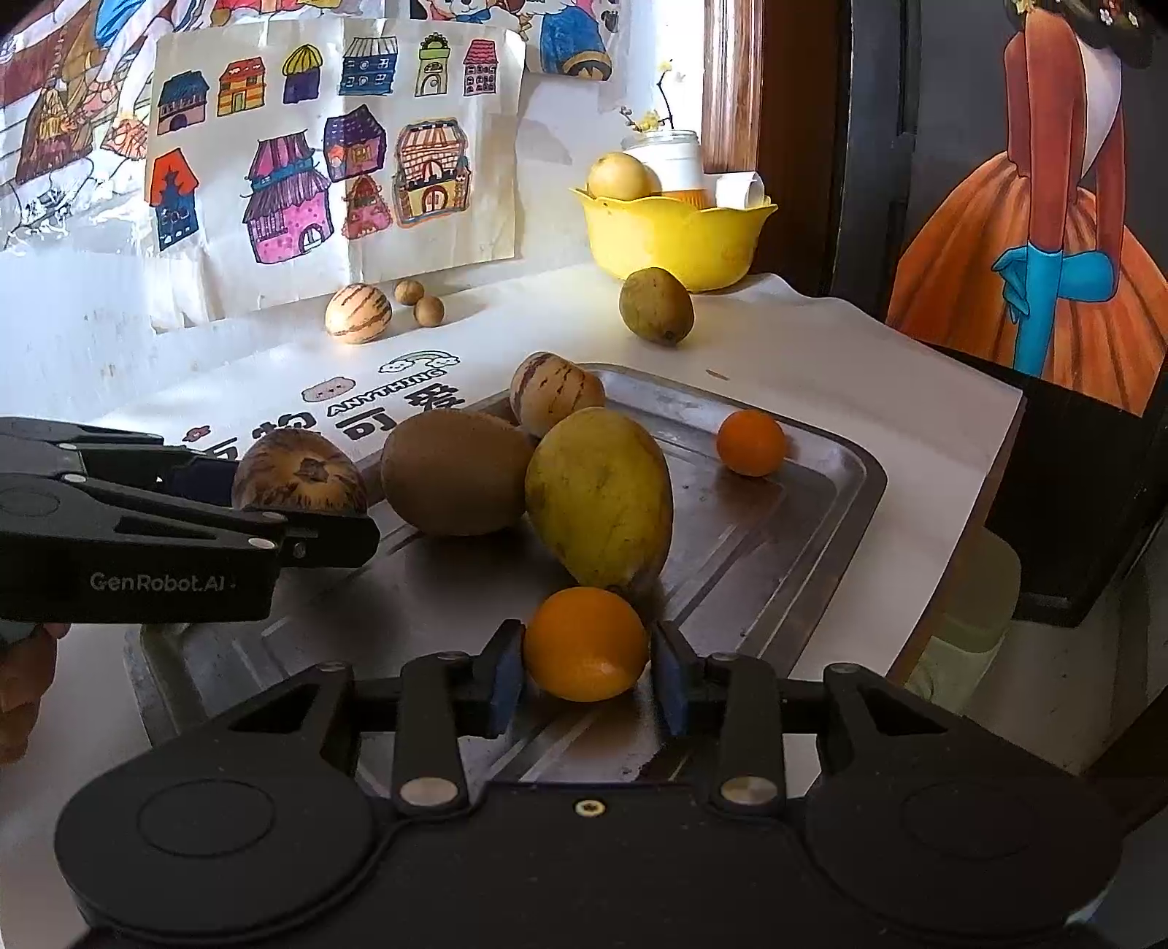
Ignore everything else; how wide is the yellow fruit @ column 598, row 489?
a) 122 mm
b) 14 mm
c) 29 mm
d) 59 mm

d

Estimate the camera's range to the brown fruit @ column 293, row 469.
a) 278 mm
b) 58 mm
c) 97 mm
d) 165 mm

d

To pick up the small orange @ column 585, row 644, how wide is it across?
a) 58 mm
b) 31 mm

b

